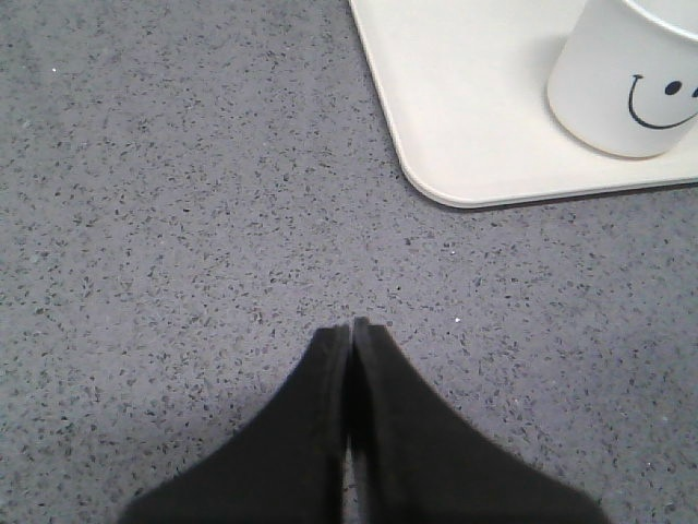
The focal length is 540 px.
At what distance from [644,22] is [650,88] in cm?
3.6

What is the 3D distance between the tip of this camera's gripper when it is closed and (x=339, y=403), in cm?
3.4

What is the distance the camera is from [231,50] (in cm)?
33.8

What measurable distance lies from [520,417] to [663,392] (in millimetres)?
72

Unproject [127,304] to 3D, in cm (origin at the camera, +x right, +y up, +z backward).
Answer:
(-10.1, -2.9, -24.4)

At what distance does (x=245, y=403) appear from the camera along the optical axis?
227 mm

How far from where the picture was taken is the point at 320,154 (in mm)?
302

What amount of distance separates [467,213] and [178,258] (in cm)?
15.2

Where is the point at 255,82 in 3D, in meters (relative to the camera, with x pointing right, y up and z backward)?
(-0.057, 0.095, -0.326)

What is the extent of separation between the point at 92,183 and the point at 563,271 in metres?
0.24

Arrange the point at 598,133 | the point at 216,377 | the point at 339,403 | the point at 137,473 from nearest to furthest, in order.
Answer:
the point at 339,403
the point at 137,473
the point at 216,377
the point at 598,133

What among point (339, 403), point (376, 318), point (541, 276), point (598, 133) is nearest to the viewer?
point (339, 403)

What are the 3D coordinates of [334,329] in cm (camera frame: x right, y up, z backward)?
(-0.3, -1.9, -11.2)

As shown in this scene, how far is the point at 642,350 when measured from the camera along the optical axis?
0.856ft

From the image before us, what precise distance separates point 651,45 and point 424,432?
0.27 m

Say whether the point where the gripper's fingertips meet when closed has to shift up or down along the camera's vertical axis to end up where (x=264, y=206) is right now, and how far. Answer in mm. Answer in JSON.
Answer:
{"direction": "up", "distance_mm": 50}

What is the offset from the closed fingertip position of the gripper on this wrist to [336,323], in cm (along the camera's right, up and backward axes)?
(-0.6, -0.6, -13.4)

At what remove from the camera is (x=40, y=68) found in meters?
0.31

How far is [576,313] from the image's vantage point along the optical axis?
0.27 meters

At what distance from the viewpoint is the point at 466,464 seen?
62 millimetres

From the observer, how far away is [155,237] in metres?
0.26

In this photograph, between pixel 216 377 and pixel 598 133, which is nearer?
pixel 216 377

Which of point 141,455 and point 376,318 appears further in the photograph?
point 376,318

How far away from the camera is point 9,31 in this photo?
1.068 feet

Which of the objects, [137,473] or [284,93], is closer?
[137,473]

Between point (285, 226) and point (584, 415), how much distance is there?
16.5 centimetres

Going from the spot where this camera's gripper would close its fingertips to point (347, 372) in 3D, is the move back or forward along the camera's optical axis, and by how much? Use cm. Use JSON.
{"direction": "back", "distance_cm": 1.9}
